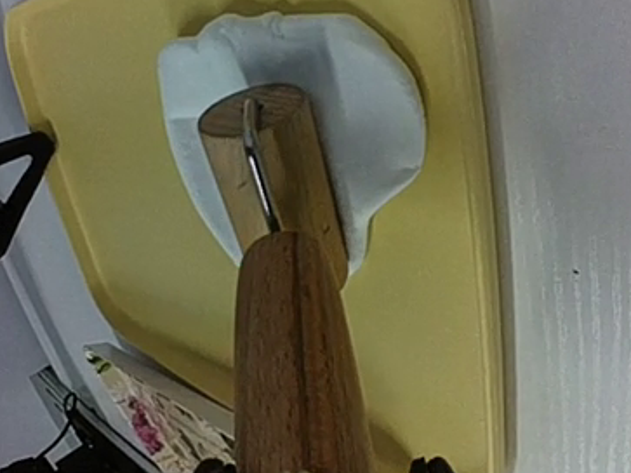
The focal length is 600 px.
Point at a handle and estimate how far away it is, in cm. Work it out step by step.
Pixel: (299, 397)
Endpoints: (237, 420), (364, 411)
Apparent size = sqrt((364 - 237)^2 + (420 - 411)^2) = 127 px
True size ≈ 2.2 cm
Distance from the camera = focal length * true size / apparent size = 600 * 2.2 / 127 = 10.4 cm
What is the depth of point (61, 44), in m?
0.289
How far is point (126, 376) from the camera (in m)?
0.384
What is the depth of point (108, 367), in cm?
40.8
